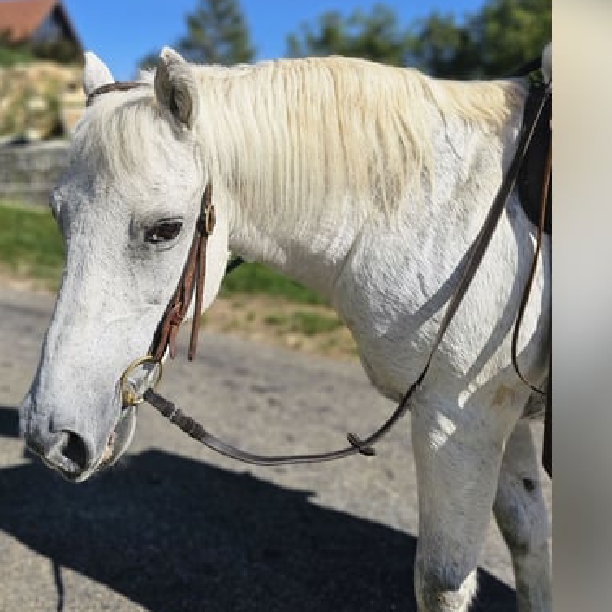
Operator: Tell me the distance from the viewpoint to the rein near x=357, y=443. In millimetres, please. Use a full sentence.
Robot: The z-distance from the camera to the rein near x=357, y=443 is 1560 millimetres.
